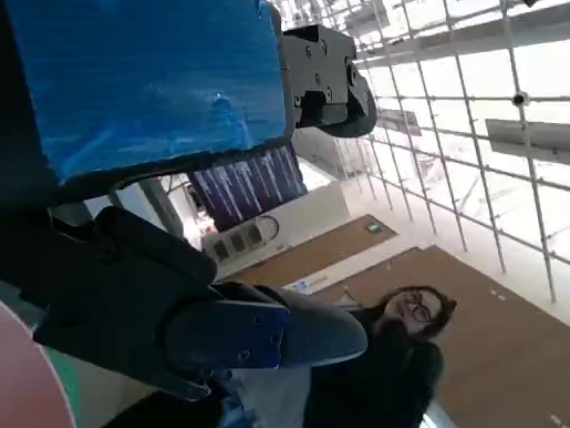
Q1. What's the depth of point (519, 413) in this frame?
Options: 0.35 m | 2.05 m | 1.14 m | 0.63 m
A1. 2.05 m

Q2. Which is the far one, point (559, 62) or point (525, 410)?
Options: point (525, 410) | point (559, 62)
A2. point (559, 62)

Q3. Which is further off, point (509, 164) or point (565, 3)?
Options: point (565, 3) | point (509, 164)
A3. point (509, 164)

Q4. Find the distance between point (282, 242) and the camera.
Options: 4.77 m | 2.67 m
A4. 4.77 m

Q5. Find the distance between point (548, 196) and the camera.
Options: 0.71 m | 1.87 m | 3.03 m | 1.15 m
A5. 3.03 m

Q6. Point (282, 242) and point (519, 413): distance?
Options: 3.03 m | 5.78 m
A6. 3.03 m

